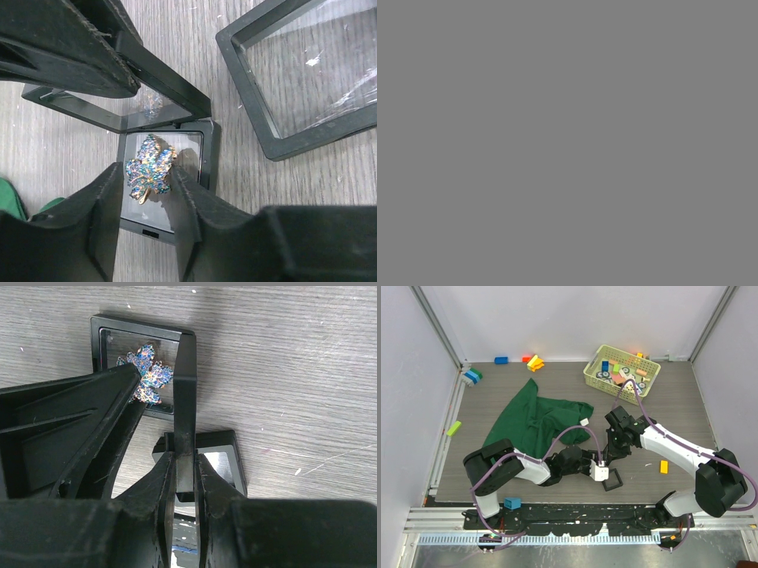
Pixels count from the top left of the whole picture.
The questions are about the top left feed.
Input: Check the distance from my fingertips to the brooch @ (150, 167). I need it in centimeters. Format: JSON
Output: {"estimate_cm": 0.4}
